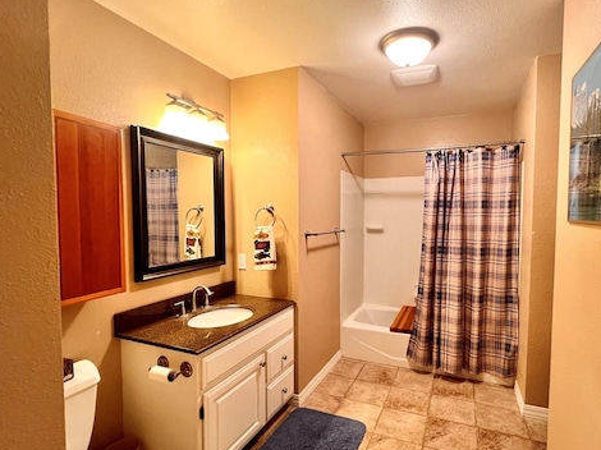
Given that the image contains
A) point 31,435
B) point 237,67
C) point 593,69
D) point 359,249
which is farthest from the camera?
point 359,249

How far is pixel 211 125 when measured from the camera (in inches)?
84.5

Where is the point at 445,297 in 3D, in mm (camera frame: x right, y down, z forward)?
(1303, 644, 2644)

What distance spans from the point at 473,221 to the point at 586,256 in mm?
1575

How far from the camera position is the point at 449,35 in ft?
5.78

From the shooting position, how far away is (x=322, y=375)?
8.75 ft

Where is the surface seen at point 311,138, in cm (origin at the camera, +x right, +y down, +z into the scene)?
(10, -66, 240)

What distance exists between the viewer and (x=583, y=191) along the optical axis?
1081 millimetres

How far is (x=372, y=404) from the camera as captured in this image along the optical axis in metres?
2.27

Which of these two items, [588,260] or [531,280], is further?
[531,280]

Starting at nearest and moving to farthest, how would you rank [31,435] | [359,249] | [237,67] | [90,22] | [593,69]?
1. [31,435]
2. [593,69]
3. [90,22]
4. [237,67]
5. [359,249]

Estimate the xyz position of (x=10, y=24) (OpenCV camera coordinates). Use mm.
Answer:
(-539, -376, 651)

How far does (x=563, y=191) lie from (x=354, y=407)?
76.3 inches

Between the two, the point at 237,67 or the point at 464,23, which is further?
the point at 237,67

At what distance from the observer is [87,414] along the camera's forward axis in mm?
1401

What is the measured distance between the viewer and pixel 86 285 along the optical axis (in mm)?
1568

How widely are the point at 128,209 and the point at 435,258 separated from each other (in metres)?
2.41

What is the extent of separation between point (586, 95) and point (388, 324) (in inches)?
112

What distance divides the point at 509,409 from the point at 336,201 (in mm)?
2114

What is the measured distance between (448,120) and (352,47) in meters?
1.72

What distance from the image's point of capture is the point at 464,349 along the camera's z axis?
2.58 meters

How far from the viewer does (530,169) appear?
79.4 inches

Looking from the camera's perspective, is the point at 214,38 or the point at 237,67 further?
the point at 237,67
